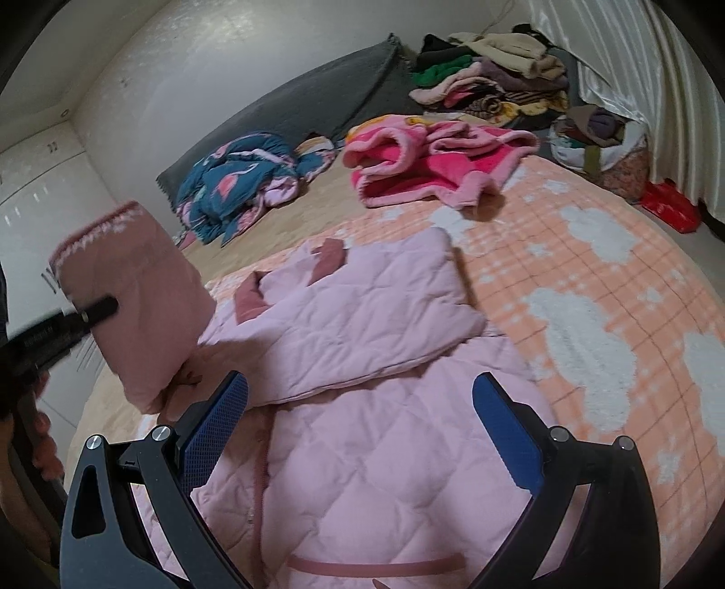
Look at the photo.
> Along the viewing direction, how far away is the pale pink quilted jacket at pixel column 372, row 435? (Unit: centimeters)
22.0cm.
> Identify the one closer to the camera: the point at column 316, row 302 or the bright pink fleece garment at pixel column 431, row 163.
The point at column 316, row 302.
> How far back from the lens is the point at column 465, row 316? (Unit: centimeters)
25.6cm.
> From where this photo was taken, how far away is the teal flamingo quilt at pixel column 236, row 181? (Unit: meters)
1.054m.
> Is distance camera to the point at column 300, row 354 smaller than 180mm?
Nope.
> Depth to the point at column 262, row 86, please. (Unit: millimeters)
1526mm.
